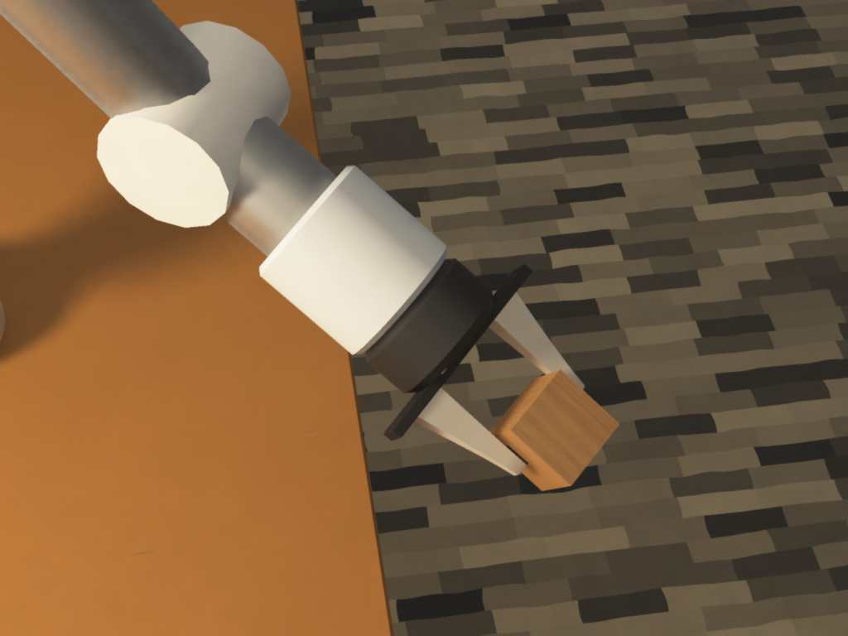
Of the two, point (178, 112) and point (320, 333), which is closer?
point (178, 112)

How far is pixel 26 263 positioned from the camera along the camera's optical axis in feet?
3.113

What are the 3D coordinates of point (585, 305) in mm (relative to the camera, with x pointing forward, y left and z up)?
(1952, -213, 16)

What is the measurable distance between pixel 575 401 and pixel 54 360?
33.9cm

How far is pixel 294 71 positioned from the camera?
42.25 inches

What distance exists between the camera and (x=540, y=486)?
0.771 meters

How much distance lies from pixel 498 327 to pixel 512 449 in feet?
0.206

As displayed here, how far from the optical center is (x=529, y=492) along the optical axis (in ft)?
5.783

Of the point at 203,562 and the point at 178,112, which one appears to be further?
the point at 203,562

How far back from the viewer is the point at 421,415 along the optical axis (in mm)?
734

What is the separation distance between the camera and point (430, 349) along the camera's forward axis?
0.718 meters

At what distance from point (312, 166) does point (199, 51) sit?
0.077 meters

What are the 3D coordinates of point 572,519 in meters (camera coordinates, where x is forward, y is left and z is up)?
(1.739, -0.175, -0.237)

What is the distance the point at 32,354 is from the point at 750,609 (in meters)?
1.023

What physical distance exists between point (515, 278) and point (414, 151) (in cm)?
139.7

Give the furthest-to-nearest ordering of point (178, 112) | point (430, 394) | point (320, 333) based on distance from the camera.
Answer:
point (320, 333)
point (430, 394)
point (178, 112)

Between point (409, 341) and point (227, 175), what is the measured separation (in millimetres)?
118

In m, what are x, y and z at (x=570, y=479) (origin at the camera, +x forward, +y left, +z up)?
(0.736, -0.073, -0.080)

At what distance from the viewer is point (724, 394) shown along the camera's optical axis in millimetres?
1861

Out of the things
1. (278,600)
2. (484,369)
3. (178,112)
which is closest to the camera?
(178,112)

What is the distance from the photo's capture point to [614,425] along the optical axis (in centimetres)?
74.8

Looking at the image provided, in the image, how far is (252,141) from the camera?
0.715 m

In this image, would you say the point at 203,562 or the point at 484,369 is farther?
the point at 484,369
